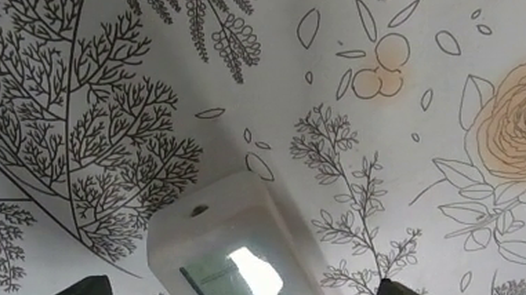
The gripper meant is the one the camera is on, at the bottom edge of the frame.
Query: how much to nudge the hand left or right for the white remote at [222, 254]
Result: My estimate is 0.005 meters left.
